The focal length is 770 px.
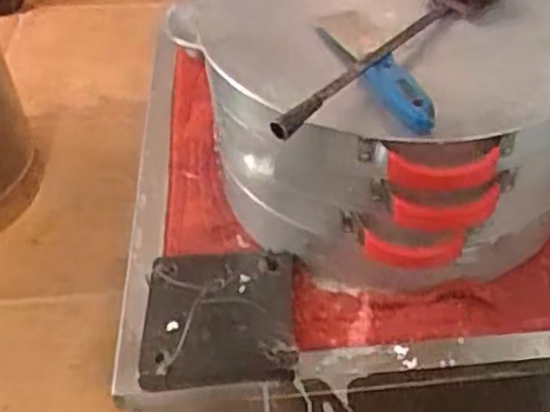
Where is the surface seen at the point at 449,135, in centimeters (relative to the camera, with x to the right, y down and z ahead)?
(15.9, -6.4, 69.0)

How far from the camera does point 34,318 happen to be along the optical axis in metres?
1.764

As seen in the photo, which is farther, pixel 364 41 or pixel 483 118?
pixel 364 41

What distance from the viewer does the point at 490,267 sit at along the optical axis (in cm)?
82.8

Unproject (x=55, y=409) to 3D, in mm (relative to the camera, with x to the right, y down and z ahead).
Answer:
(-426, 398, 1586)

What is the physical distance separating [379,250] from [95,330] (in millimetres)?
1129

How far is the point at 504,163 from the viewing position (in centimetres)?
71.7

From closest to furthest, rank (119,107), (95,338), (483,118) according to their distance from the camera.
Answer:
(483,118) < (95,338) < (119,107)

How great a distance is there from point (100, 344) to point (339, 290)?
98.6 cm

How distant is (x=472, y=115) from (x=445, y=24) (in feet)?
0.521

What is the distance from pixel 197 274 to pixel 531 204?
36.0 centimetres

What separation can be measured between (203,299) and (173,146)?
1.127ft

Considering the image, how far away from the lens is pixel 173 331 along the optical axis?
0.794 meters

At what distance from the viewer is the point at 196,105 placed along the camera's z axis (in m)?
1.069

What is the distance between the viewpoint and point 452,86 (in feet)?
2.460

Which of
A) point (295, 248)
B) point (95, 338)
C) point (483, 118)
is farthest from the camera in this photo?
point (95, 338)

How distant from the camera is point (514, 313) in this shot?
2.663 feet

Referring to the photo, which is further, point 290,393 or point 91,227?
point 91,227

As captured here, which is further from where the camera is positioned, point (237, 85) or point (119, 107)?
point (119, 107)

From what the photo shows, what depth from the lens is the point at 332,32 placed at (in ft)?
2.674

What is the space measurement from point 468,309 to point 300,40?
0.341m

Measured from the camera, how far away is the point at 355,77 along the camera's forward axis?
0.723m

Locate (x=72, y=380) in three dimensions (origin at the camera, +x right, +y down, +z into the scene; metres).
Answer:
(-0.408, 0.355, 1.636)
